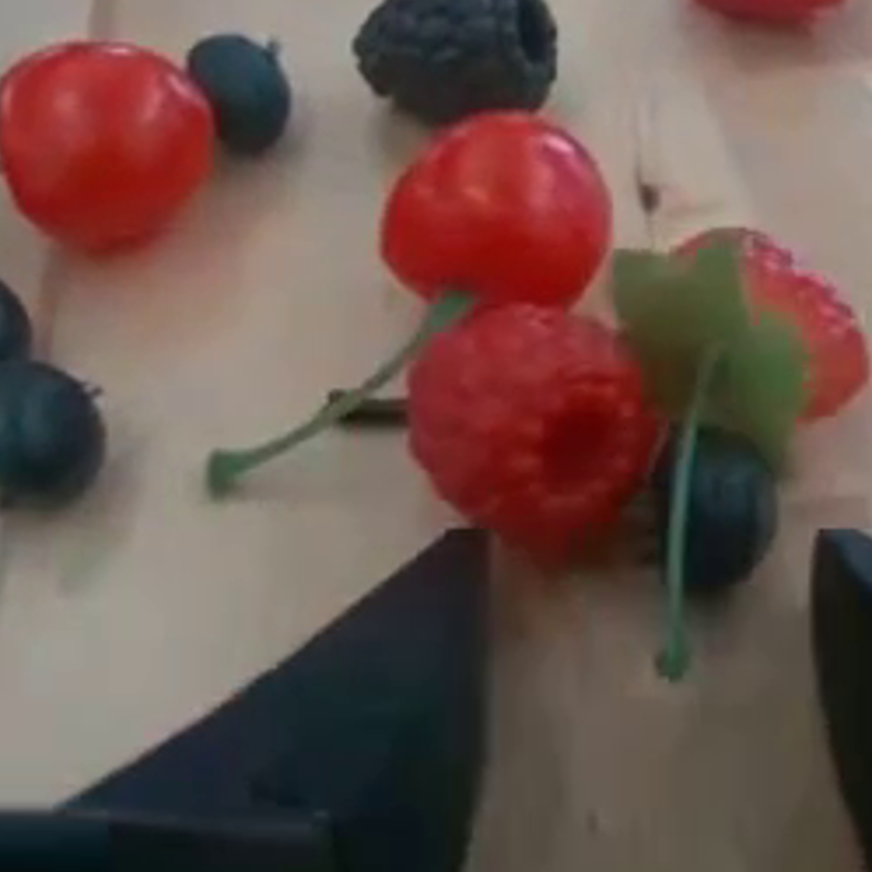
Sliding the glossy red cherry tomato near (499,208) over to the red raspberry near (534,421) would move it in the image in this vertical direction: down.
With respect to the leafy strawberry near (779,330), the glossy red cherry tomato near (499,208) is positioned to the left in the frame.
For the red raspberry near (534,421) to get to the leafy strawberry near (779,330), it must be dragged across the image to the right.
